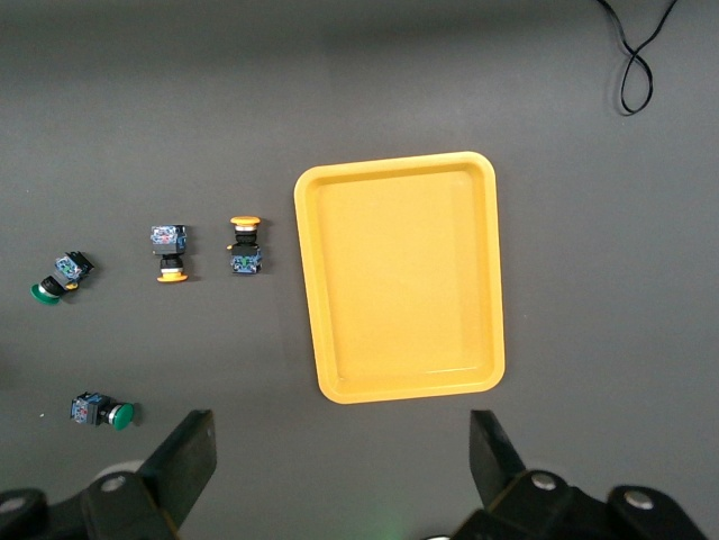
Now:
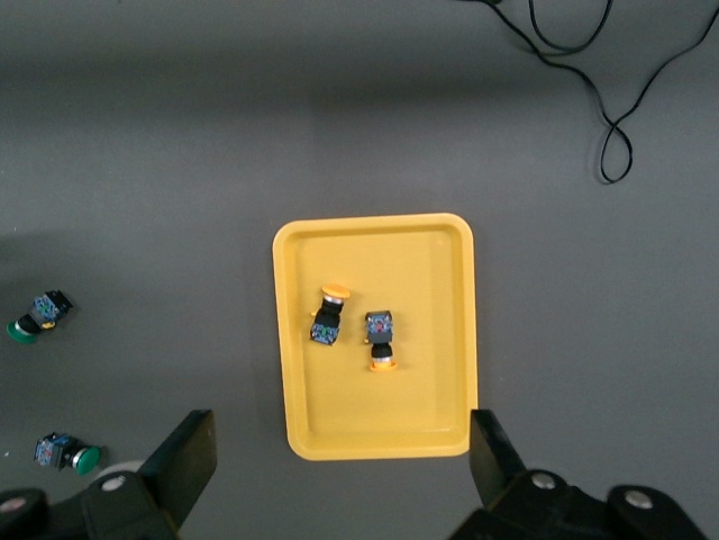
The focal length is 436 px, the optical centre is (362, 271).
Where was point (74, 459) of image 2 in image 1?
[110, 416]
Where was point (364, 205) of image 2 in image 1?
[384, 148]
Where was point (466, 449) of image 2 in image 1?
[493, 385]
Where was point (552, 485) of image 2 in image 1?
on the gripper
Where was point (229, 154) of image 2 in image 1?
[244, 102]
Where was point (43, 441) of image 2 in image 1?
[77, 400]
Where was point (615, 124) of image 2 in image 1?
[635, 52]
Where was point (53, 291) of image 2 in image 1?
[73, 252]
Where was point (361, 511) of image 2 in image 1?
[392, 450]
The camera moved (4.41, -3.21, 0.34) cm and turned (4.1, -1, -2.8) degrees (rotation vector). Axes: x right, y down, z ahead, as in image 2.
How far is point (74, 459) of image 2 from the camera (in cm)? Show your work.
Same point in image 1: (110, 416)
Lens distortion: small
Corrected for the turn = (110, 416) rotated by (-4.1, 1, 2.8) degrees = (106, 437)
Shift in x = 106 - 74 = 32 px
Pixels from centre = 106 - 362 = -256 px
Depth = (focal length · move right - pixels from centre · move ahead) / shift = (436 · 4.41 - (-256) · 0.34) / 32 = (1922.76 - (-87.04)) / 32 = 2009.8 / 32 = 62.8 cm
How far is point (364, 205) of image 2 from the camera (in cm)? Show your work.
Same point in image 1: (384, 148)
Lens distortion: small
Corrected for the turn = (384, 148) rotated by (-4.1, 1, 2.8) degrees = (396, 182)
Shift in x = 396 - 364 = 32 px
Pixels from centre = 396 - 362 = 34 px
Depth = (focal length · move right - pixels from centre · move ahead) / shift = (436 · 4.41 - 34 · 0.34) / 32 = (1922.76 - 11.56) / 32 = 1911.2 / 32 = 59.7 cm
